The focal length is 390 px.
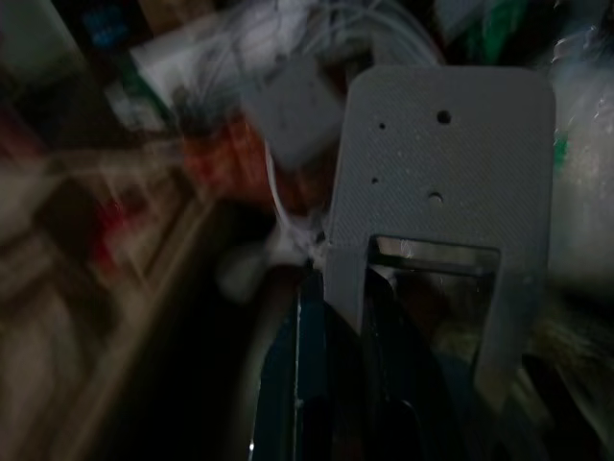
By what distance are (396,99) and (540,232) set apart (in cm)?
4.5

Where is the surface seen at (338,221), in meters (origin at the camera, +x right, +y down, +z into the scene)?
(0.007, -0.001, 0.090)

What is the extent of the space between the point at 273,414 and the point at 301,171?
170 mm

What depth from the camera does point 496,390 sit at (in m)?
0.089

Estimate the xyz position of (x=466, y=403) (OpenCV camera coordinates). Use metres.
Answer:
(0.038, 0.042, 0.091)

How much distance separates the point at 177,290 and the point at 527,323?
19.9cm

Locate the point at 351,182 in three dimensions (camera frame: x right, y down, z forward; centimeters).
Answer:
(1.0, -1.0, 9.2)

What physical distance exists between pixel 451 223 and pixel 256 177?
172mm

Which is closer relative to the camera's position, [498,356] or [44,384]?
[498,356]

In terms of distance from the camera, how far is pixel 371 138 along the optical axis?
95mm

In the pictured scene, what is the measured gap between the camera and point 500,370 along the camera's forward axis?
8.8cm

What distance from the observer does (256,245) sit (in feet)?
0.910

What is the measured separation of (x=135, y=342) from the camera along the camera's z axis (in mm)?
202

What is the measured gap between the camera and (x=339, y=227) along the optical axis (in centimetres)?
8.9

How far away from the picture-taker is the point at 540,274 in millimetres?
80

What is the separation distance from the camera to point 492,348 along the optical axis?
0.086 metres

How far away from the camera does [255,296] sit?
0.851ft

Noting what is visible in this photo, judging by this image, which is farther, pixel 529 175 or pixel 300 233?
pixel 300 233

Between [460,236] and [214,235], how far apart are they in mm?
204

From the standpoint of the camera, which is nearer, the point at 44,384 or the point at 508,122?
the point at 508,122
